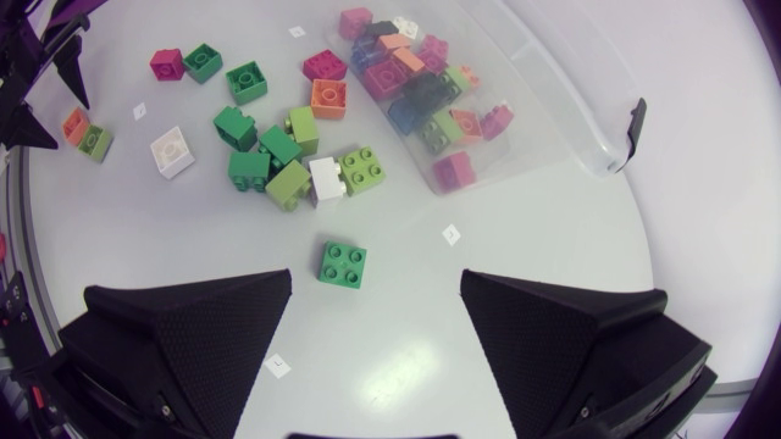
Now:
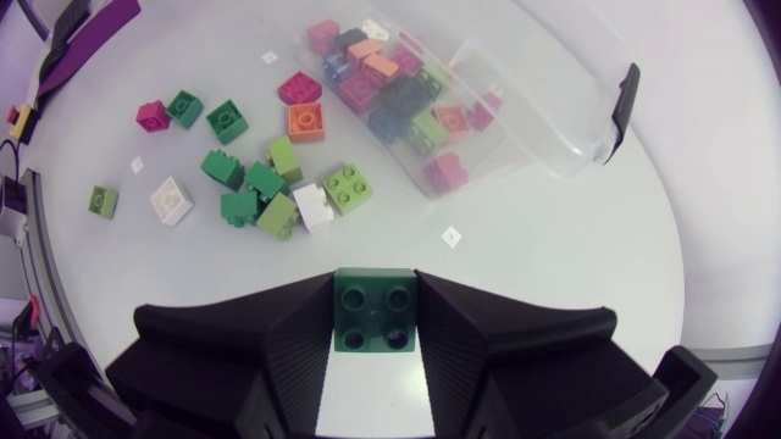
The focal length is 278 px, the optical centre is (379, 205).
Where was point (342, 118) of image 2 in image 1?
[362, 103]
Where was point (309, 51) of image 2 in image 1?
[337, 34]
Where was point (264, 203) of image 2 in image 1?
[276, 168]
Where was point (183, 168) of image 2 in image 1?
[190, 121]
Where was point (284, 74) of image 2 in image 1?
[312, 50]
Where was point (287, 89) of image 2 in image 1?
[314, 63]
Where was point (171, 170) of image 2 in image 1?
[177, 121]
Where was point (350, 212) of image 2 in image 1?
[360, 194]
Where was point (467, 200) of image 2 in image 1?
[469, 202]
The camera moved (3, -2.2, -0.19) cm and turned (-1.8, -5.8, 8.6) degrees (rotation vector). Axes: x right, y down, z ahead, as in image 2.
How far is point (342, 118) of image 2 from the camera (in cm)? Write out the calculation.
Match in image 1: (362, 103)
Lens distortion: small
Without the rotation = (362, 103) rotated by (1.8, 5.8, -8.6) degrees = (374, 95)
Disparity in x = 374 - 342 = 32 px
Pixels from centre = 374 - 379 = -5 px
Depth = (focal length · move right - pixels from centre · move ahead) / disparity = (278 · 3 - (-5) · (-0.19)) / 32 = (834 - 0.95) / 32 = 833.05 / 32 = 26.0 cm
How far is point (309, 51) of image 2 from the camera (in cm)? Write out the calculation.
Match in image 1: (337, 34)
Lens distortion: too large to triangulate
Depth ≈ 24.0 cm
